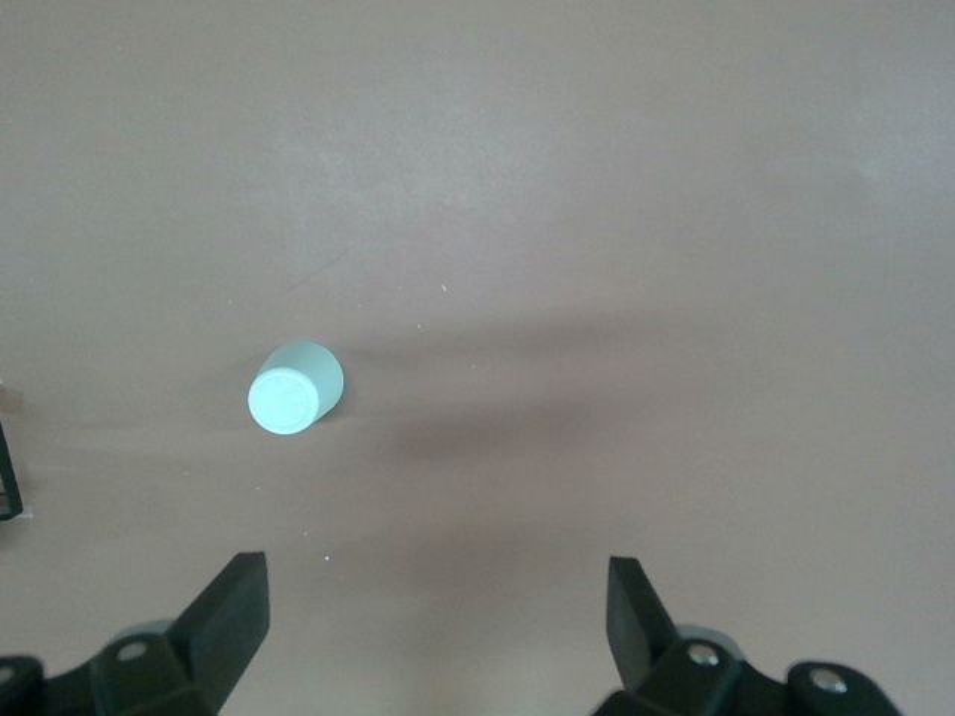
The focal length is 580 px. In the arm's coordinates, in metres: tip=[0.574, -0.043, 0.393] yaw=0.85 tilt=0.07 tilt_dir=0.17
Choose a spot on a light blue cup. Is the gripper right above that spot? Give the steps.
Light blue cup: pixel (300, 384)
Where the gripper would land: (442, 356)
Gap right in the image ≈ -0.115 m
Gap up in the image ≈ -0.007 m
Image right, in the arm's axes = (cos(yaw), sin(yaw)) = (cos(0.85), sin(0.85)) = (0.660, 0.751)
Image up, in the arm's axes = (-sin(yaw), cos(yaw)) = (-0.751, 0.660)
Move = gap right * image right + gap up * image up = -0.115 * (0.660, 0.751) + (-0.007) * (-0.751, 0.660) = (-0.071, -0.091) m
Goal = tip + move = (0.574, -0.043) + (-0.071, -0.091) = (0.503, -0.134) m
Length of the move = sqrt((-0.071)^2 + (-0.091)^2) = 0.115 m
Lined up (within 0.02 m)? 0.115 >= 0.02, so no
